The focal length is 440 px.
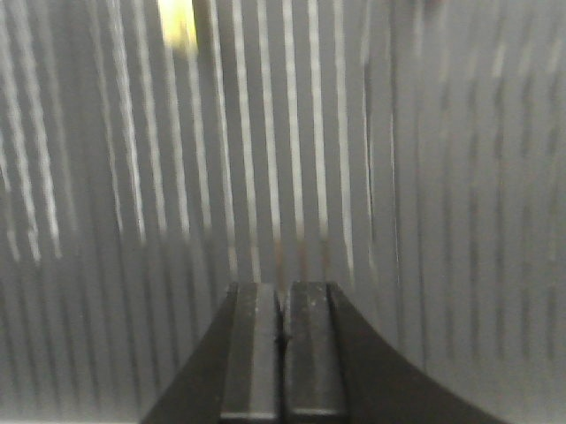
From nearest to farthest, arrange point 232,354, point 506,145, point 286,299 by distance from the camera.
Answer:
point 232,354, point 286,299, point 506,145

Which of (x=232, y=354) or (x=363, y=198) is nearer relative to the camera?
(x=232, y=354)

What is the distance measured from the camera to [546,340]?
0.297 m

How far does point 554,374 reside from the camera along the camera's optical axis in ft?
0.982

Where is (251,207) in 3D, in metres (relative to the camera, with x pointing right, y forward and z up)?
(-0.021, 0.303, -0.007)

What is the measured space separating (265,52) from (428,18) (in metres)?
0.106

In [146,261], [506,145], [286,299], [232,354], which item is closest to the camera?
[232,354]

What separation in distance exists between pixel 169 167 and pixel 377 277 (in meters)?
0.163

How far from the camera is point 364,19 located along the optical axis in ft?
0.931

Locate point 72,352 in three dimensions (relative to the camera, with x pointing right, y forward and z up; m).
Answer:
(-0.156, 0.330, -0.116)

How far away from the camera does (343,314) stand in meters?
0.094

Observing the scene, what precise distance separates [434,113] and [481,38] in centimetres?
5.4

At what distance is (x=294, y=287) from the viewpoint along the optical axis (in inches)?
4.20

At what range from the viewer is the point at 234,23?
11.48 inches

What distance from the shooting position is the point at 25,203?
1.052 feet

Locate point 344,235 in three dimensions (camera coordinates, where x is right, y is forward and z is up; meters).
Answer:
(0.043, 0.300, -0.026)

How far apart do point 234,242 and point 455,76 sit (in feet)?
0.598

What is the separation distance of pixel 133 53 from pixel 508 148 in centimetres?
25.6

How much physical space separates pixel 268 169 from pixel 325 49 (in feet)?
0.285

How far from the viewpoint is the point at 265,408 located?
0.068 metres

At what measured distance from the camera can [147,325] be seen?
12.65 inches

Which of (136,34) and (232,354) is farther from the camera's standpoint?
(136,34)
